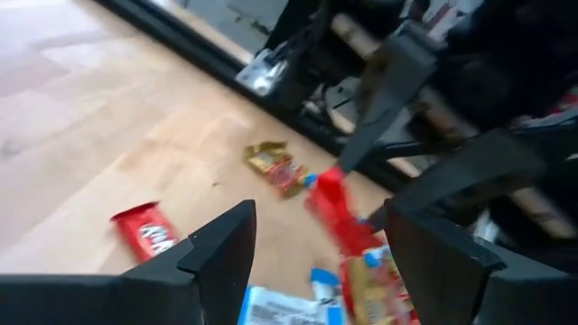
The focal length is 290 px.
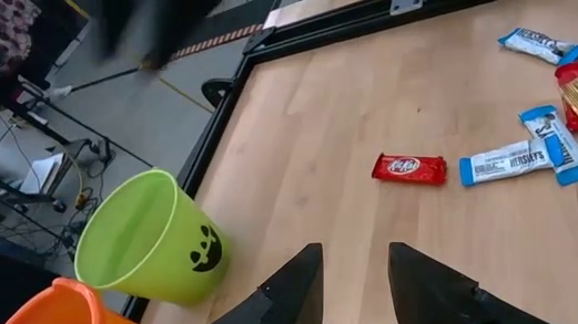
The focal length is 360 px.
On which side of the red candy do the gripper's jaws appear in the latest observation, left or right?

left

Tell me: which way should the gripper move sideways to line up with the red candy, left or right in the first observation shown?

left

